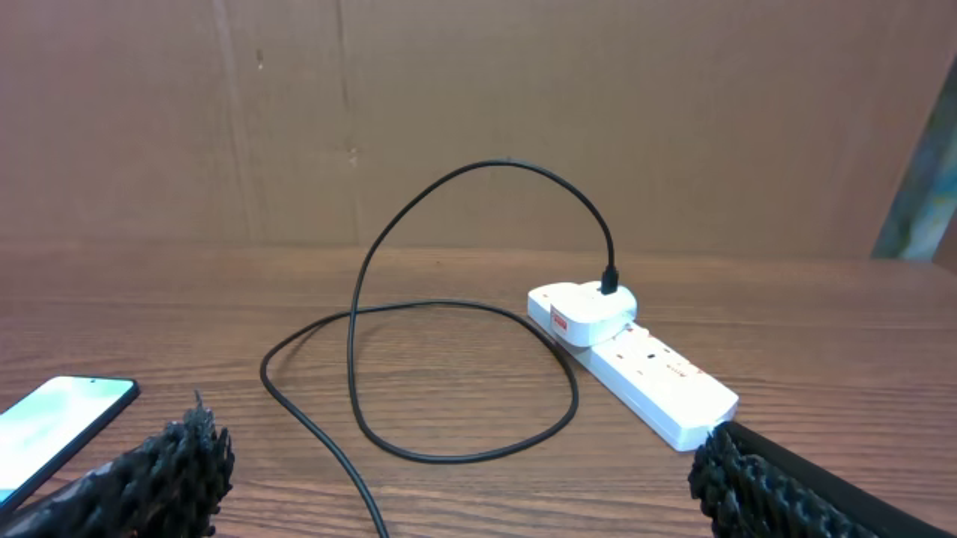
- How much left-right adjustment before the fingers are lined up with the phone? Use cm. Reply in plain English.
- I'd say 29.6 centimetres to the left.
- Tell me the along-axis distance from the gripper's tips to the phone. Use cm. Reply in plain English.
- Looks like 18.6 centimetres.
